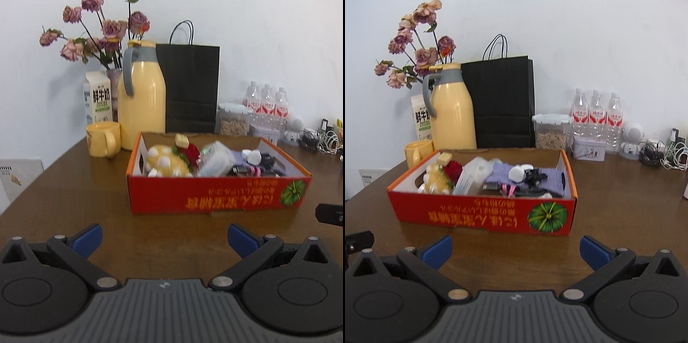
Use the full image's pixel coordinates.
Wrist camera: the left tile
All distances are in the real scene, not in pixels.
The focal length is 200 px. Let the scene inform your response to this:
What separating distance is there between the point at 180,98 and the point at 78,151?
363 mm

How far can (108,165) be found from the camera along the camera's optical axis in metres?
0.462

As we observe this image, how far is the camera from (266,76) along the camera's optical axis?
0.653 m

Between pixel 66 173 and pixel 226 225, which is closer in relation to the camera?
pixel 226 225

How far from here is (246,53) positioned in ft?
2.034

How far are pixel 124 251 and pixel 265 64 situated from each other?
0.789m

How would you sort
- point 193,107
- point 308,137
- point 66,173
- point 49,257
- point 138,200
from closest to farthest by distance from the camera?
point 49,257
point 138,200
point 66,173
point 193,107
point 308,137

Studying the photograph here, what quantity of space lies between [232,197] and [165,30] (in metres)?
0.647

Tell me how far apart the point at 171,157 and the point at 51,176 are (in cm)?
29.1

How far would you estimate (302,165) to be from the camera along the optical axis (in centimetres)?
52.3

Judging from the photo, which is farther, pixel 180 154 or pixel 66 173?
pixel 66 173

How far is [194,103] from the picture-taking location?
61.9 cm

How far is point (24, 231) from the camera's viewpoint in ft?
0.792

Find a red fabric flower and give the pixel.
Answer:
(192, 152)

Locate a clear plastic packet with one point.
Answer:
(215, 160)

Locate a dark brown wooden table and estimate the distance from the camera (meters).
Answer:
[66, 190], 0.356 meters

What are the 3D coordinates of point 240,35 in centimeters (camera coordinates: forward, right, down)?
(58.8, 26.6, -51.9)

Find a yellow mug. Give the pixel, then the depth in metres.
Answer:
(102, 140), 0.477 metres

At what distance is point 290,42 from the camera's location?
572 millimetres

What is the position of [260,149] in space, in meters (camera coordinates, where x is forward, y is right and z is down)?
(0.483, 0.237, -0.060)

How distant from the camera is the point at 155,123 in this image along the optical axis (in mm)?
530
